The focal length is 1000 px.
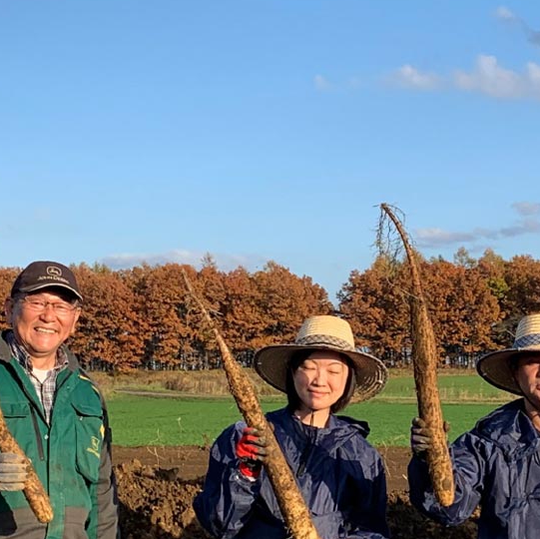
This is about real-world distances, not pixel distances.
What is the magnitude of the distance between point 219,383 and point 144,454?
2045cm

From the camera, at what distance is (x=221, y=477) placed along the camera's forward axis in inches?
158

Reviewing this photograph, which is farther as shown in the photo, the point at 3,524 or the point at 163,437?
the point at 163,437

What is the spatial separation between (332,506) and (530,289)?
44.6m

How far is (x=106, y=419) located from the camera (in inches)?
191

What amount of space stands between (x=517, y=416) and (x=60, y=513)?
1.96 meters

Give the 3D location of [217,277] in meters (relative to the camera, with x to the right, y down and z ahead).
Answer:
(-2.52, 0.41, 49.82)

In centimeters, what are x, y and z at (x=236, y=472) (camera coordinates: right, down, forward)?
(-12, 79, 399)

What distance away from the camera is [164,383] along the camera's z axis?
37.7 meters

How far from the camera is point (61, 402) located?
4.48 m

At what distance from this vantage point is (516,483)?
3840 mm

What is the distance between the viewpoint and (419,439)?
3.69 meters

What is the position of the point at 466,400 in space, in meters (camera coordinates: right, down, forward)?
(5.30, 3.55, 26.63)

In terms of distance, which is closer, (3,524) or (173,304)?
(3,524)

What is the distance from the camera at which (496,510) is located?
3.86 m

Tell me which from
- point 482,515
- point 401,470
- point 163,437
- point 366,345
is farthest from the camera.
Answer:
point 163,437

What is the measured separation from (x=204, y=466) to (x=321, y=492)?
8.32 meters

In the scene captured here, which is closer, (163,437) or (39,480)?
(39,480)

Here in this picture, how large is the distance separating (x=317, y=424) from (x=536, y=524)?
985 millimetres

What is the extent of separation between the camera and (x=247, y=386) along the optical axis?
3.97 meters

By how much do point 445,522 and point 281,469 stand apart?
2.13 ft

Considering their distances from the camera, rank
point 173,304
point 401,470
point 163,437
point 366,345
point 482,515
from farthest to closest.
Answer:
point 173,304 → point 163,437 → point 401,470 → point 366,345 → point 482,515

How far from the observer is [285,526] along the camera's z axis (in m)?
4.00
